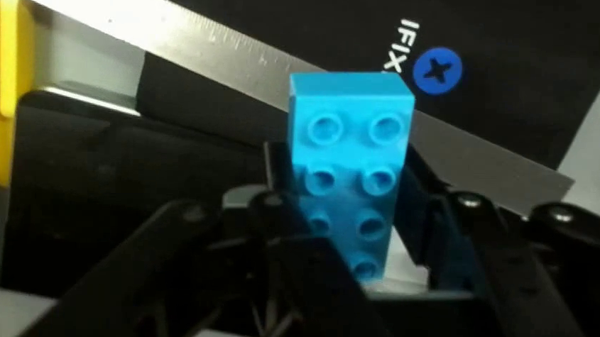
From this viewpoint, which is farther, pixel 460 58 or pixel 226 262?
pixel 460 58

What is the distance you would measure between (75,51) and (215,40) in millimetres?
87

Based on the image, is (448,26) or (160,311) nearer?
(160,311)

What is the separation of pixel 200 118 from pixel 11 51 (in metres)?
0.104

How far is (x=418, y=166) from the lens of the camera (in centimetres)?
16.4

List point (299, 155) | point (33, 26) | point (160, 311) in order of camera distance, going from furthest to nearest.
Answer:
1. point (33, 26)
2. point (299, 155)
3. point (160, 311)

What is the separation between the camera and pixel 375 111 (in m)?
0.151

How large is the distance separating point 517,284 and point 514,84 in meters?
0.164

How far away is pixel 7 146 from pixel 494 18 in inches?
10.15

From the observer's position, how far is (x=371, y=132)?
151 millimetres

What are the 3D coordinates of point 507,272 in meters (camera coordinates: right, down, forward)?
(0.038, 0.019, 0.102)

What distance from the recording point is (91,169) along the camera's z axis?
0.266 meters

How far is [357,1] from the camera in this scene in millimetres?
233

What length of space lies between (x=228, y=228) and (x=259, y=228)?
0.013 metres

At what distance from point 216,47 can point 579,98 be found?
6.50 inches

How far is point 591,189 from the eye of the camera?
299 mm

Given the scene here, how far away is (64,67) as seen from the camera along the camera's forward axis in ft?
0.897

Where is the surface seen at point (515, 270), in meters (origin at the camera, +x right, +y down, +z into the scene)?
(0.040, 0.019, 0.102)

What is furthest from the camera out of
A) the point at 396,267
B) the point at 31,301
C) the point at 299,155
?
the point at 396,267

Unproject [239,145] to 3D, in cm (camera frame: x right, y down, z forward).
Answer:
(-3.1, -1.2, 26.4)

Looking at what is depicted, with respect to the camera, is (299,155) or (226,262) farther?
(299,155)

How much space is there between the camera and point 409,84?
0.244 meters

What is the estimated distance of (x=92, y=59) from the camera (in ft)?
0.891
